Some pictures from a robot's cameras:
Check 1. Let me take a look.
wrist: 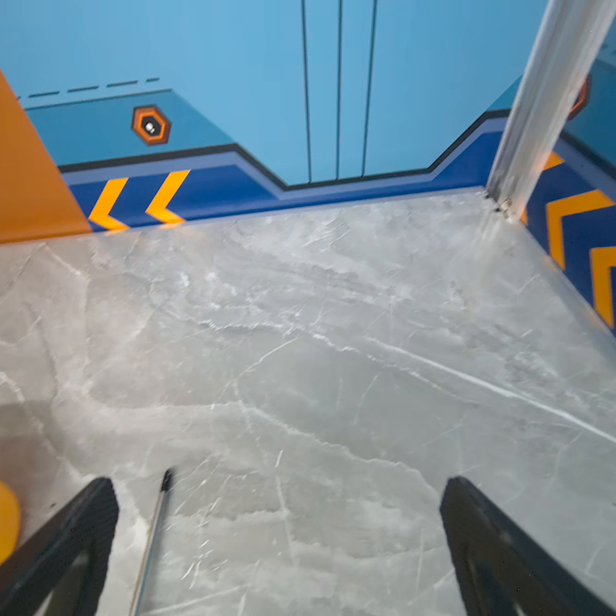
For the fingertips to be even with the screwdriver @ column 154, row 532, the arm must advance 8.3 cm.
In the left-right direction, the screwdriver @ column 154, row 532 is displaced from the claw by 9.0 cm left.
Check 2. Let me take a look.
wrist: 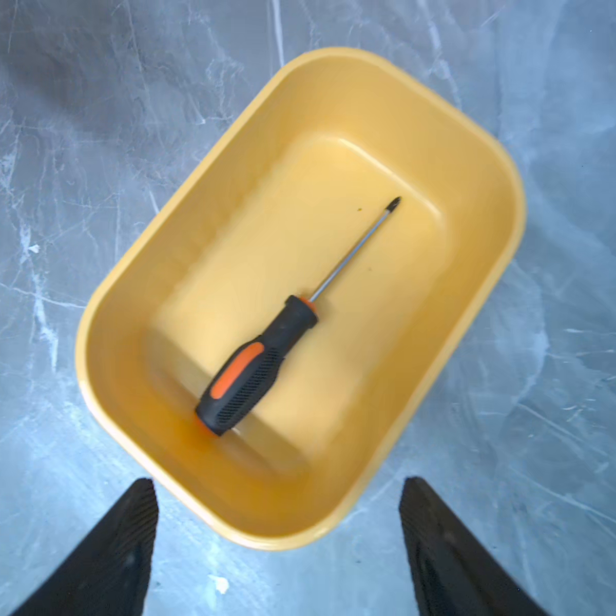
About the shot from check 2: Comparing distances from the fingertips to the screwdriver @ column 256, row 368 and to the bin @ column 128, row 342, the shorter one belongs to the screwdriver.
